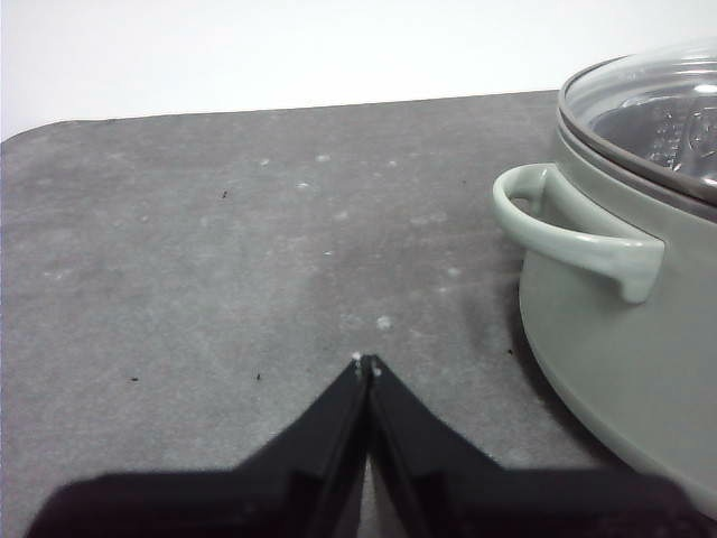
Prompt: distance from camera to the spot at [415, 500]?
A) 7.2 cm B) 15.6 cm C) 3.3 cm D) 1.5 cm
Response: A) 7.2 cm

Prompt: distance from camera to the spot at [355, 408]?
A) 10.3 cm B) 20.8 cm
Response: A) 10.3 cm

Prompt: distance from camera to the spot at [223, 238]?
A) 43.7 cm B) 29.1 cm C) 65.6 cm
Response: A) 43.7 cm

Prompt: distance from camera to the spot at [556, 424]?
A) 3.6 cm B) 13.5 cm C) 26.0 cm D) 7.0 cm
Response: C) 26.0 cm

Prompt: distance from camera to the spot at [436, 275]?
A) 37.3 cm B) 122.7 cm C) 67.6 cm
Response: A) 37.3 cm

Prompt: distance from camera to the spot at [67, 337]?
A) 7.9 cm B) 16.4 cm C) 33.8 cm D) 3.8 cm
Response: C) 33.8 cm

